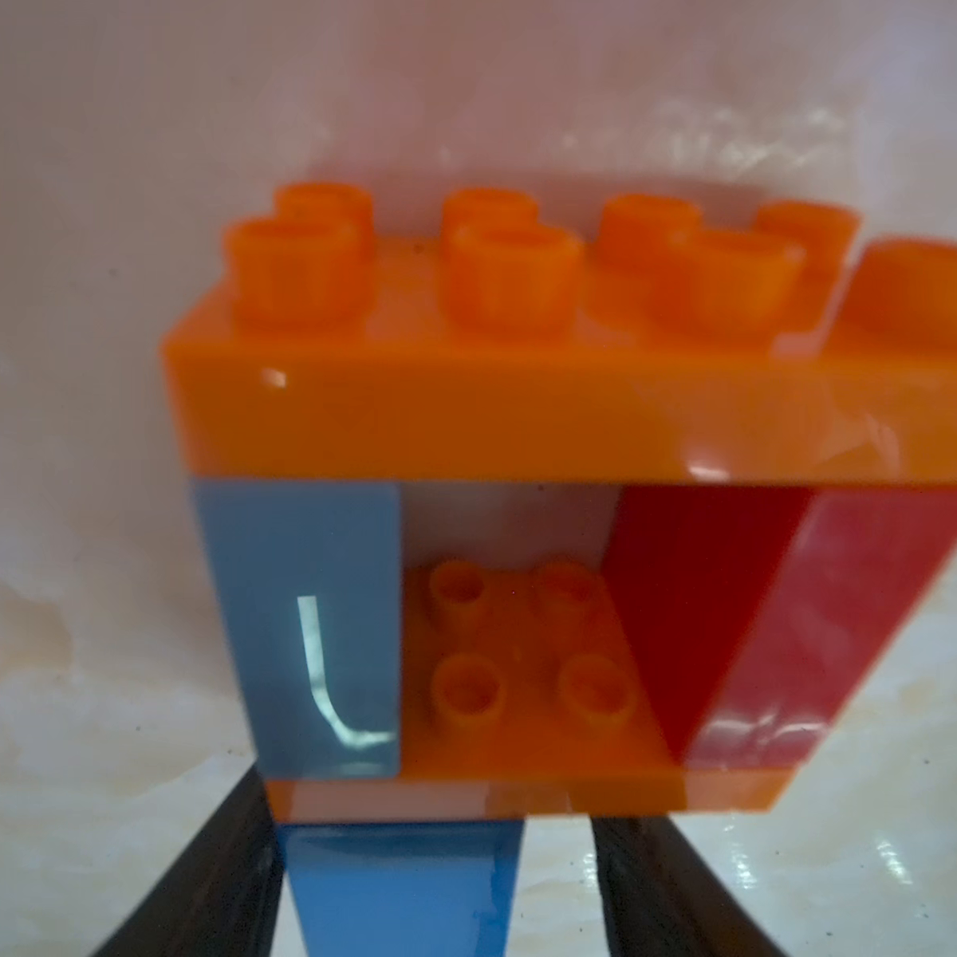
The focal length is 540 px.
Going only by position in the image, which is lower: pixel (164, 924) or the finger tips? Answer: Pixel (164, 924)
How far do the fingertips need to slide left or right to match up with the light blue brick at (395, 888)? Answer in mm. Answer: Left: 7 millimeters
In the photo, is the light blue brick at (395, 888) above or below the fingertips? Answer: Below
